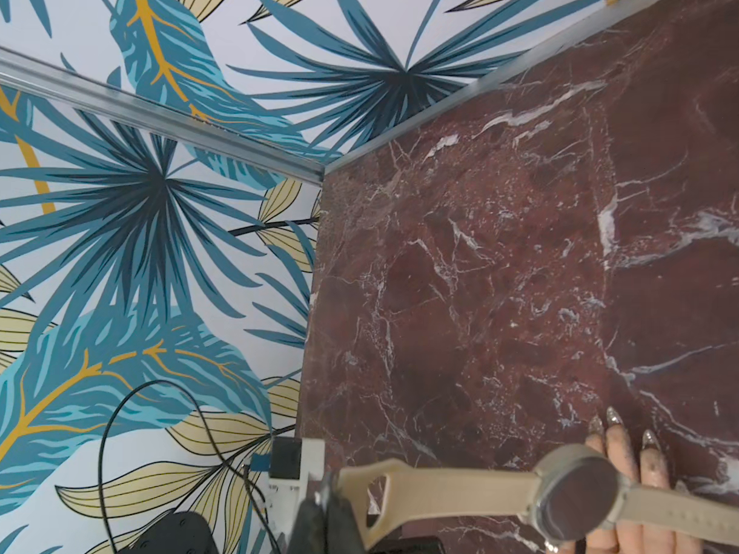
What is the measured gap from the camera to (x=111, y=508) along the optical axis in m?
0.561

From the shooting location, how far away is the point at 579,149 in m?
0.368

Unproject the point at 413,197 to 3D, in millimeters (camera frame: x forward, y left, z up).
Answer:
(526, -52, 93)

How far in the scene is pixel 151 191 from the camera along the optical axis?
0.616 m

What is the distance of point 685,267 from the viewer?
0.298 meters

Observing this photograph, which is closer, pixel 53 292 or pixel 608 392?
pixel 608 392

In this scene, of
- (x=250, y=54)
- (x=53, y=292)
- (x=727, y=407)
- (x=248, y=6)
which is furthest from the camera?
(x=53, y=292)

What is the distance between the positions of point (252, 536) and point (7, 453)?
40.2 cm

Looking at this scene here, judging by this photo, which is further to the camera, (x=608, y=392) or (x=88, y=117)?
(x=88, y=117)

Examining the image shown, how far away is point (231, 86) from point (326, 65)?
5.80 inches

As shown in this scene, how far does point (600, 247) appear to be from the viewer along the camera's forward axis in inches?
13.51

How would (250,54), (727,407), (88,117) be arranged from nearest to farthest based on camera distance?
(727,407), (250,54), (88,117)

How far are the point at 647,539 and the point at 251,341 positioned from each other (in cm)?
58.1

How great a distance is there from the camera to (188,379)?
0.636m

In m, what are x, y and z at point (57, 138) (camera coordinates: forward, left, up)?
(0.543, 0.452, 0.186)

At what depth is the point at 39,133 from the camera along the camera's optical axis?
0.530 m

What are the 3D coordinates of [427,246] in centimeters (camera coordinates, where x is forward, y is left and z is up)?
(49.3, -6.5, 3.4)

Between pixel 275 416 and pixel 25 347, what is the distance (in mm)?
400

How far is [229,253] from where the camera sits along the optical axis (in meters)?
0.688

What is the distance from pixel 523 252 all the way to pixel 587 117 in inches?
4.49

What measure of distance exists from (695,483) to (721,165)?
0.619 ft

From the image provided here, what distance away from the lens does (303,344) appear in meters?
0.770

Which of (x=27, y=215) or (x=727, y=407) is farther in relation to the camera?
(x=27, y=215)
